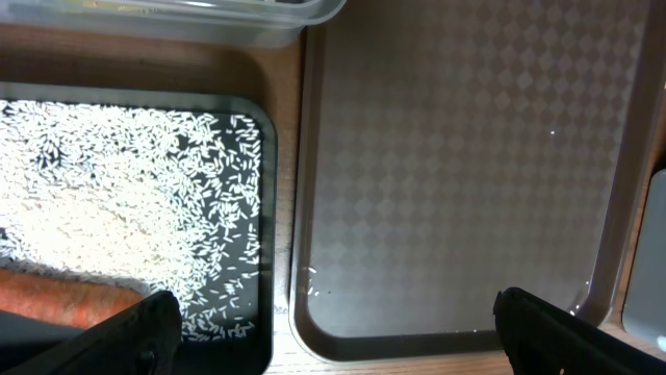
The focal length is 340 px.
Prompt: How far should the fingers shift up or down, in the wrist frame, to be in line with the brown serving tray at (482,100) (cm)?
Response: 1.8 centimetres up

Prompt: Compute the distance between the fingertips and the carrot.
[1] 20.3 centimetres
[2] 9.3 centimetres
[3] 4.3 centimetres
[4] 1.9 centimetres
Response: [1] 20.3 centimetres

Prompt: The brown serving tray left of the gripper?
[1] Yes
[2] No
Response: [2] No

Prompt: how far forward must the claw go to be level with the brown serving tray
[1] 10.8 centimetres
[2] 35.6 centimetres
[3] 19.7 centimetres
Response: [3] 19.7 centimetres

